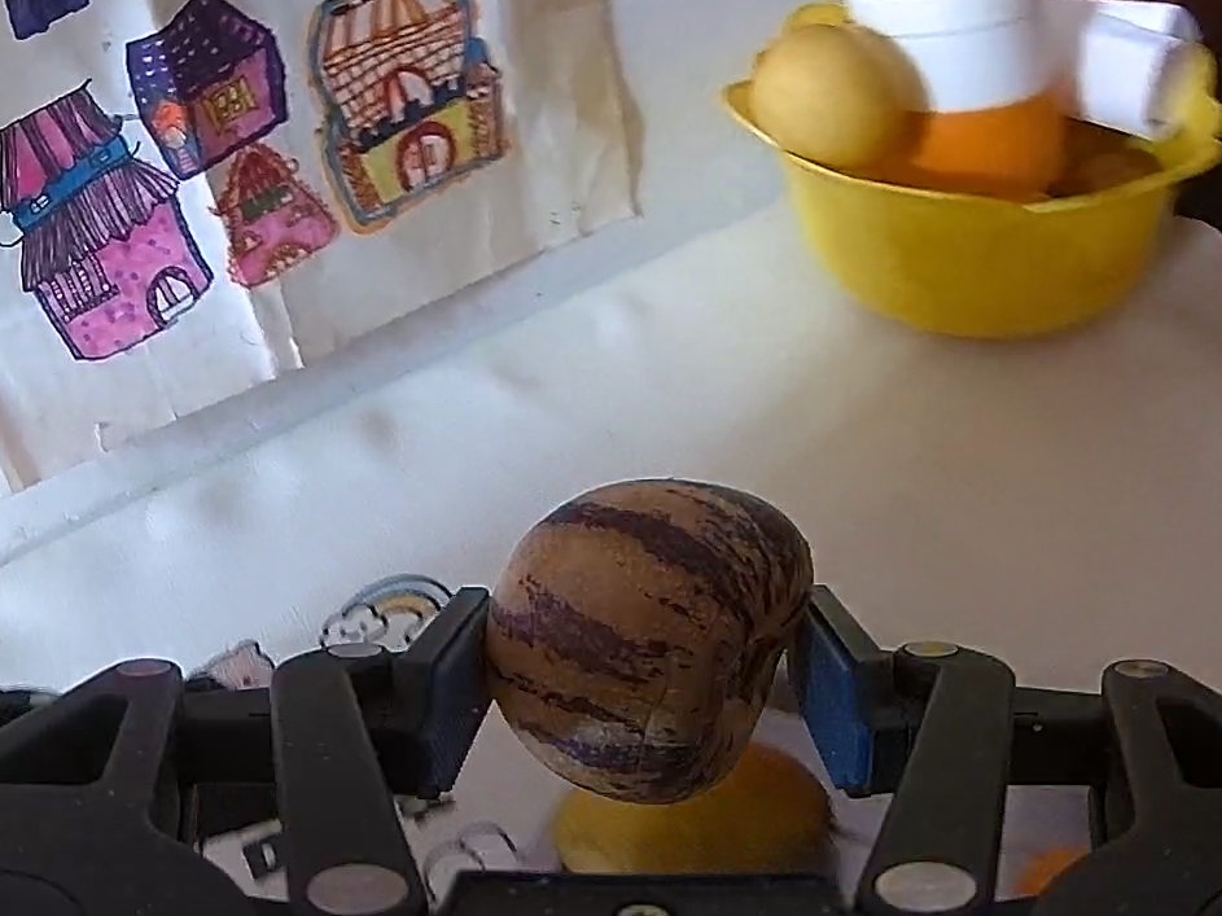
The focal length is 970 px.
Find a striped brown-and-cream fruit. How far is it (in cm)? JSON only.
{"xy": [643, 616], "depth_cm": 11.2}
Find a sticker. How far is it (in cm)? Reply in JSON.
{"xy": [406, 78], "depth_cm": 37.4}
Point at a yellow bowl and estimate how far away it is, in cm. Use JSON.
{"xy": [959, 264], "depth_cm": 35.0}
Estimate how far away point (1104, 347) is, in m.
0.383
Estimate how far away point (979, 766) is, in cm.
7.1
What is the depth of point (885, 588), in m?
0.317
